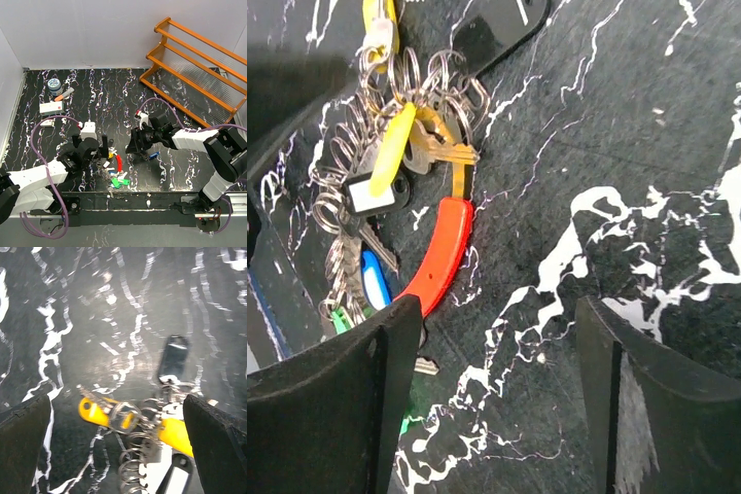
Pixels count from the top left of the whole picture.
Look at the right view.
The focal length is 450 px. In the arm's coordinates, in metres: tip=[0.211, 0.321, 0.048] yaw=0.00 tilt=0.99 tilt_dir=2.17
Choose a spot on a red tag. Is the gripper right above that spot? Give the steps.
Red tag: at (437, 257)
Where the gripper would land: (551, 289)
Error right in the picture ≈ -0.058 m
Error up in the picture ≈ 0.009 m
Picture right, in the arm's axes = (cos(yaw), sin(yaw)) = (cos(0.00), sin(0.00)) = (1.000, 0.000)
Picture up, in the arm's axes = (-sin(yaw), cos(yaw)) = (0.000, 1.000)
Move = error right * picture right + error up * picture up = -0.058 * (1.000, 0.000) + 0.009 * (0.000, 1.000) = (-0.058, 0.009) m
New position = tip + move = (0.211, 0.321) + (-0.058, 0.009) = (0.153, 0.330) m
Distance to move = sqrt((-0.058)^2 + 0.009^2) = 0.059 m
Lined up (within 0.02 m)? 0.059 >= 0.02, so no
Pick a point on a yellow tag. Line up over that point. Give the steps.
Yellow tag: at (391, 149)
Where the gripper would land: (551, 289)
Error right in the picture ≈ -0.077 m
Error up in the picture ≈ 0.057 m
Picture right, in the arm's axes = (cos(yaw), sin(yaw)) = (cos(0.00), sin(0.00)) = (1.000, 0.000)
Picture up, in the arm's axes = (-sin(yaw), cos(yaw)) = (0.000, 1.000)
Move = error right * picture right + error up * picture up = -0.077 * (1.000, 0.000) + 0.057 * (0.000, 1.000) = (-0.077, 0.057) m
New position = tip + move = (0.211, 0.321) + (-0.077, 0.057) = (0.134, 0.378) m
Distance to move = sqrt((-0.077)^2 + 0.057^2) = 0.096 m
Lined up to begin with (within 0.02 m)? 0.096 >= 0.02, so no
